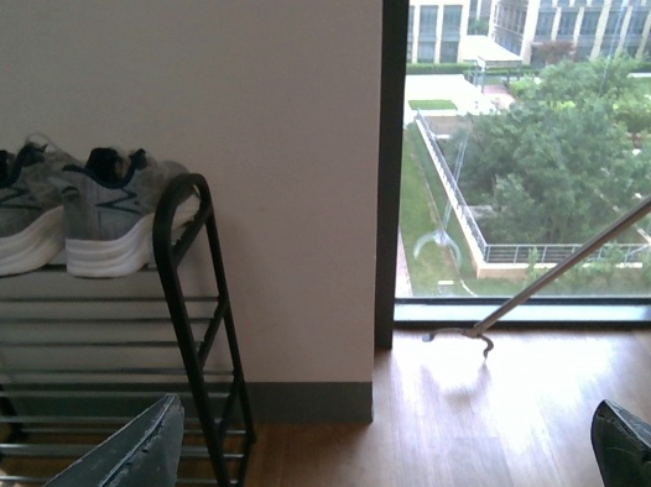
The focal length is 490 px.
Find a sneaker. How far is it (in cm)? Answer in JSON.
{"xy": [113, 194], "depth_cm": 50.7}
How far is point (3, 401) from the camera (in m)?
0.94
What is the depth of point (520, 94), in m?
0.99
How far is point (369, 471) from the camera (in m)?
0.90
